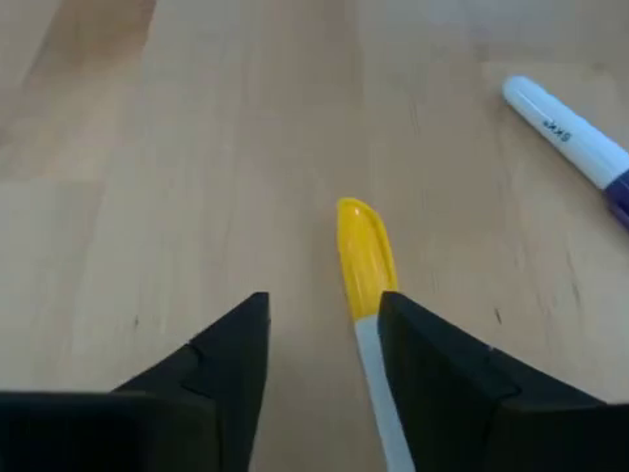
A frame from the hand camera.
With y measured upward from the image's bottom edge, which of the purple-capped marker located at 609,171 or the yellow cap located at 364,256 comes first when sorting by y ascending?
the yellow cap

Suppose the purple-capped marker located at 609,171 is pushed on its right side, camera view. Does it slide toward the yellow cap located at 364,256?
yes

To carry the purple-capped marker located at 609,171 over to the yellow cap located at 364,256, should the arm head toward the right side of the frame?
no

